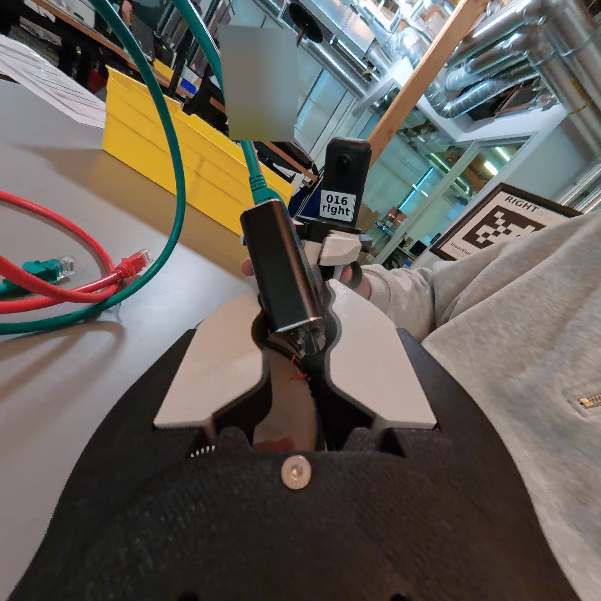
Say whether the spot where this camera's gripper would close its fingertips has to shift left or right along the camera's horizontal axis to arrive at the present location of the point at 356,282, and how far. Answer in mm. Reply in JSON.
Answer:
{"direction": "right", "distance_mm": 60}

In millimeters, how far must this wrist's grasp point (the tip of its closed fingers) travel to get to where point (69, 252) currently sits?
184

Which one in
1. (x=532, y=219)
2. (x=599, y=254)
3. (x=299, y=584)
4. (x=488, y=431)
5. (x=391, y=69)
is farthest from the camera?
(x=391, y=69)

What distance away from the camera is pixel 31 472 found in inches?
3.92

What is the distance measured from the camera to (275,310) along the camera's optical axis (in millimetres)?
99

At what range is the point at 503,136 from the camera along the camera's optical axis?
2.914 metres

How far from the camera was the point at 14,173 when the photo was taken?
0.734ft

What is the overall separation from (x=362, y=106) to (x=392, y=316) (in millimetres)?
6079

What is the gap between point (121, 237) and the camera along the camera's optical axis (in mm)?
244

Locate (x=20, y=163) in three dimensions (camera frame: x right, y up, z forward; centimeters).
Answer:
(-26.5, 13.0, 23.9)

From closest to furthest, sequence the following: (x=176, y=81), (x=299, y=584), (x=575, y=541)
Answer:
(x=299, y=584), (x=575, y=541), (x=176, y=81)

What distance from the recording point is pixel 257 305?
10.5cm

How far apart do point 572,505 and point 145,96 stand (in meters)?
0.609

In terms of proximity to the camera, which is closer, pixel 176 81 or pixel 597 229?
pixel 597 229

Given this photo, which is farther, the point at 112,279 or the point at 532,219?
the point at 532,219

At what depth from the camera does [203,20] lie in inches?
41.34

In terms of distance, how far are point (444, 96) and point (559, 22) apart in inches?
71.04

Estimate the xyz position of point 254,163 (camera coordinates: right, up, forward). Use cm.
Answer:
(-2.1, 6.3, 11.6)

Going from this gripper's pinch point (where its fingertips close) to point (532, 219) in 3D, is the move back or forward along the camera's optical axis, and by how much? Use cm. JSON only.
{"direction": "forward", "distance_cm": 61.9}

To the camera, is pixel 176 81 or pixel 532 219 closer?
pixel 532 219

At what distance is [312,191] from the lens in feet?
5.997

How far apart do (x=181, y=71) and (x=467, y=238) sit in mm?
1221

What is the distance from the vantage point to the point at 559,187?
2.553 metres

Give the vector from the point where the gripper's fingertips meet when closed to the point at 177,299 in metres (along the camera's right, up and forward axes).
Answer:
(-0.107, -0.009, 0.079)

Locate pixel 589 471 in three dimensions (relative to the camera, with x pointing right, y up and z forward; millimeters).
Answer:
(218, -129, 190)

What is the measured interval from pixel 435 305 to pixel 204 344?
407mm

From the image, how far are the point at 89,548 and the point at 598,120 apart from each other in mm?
3537
